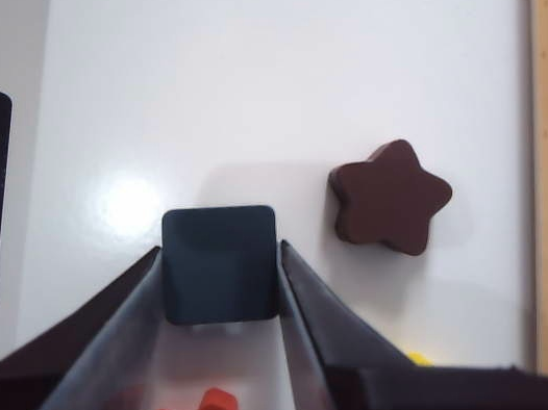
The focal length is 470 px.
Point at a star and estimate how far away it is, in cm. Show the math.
Location: (390, 197)
Endpoints: (329, 181), (444, 204)
Span in pixels = sqrt((444 - 329)^2 + (204 - 181)^2) = 117 px
Physical span: about 3.2 cm
Depth = focal length * physical span / span in pixels = 470 * 3.2 / 117 = 12.9 cm
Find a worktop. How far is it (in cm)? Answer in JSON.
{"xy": [223, 60], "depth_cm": 14.6}
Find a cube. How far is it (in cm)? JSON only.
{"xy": [220, 262], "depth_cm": 12.8}
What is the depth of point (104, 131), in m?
0.146
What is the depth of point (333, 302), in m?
0.088
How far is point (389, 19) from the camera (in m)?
0.146
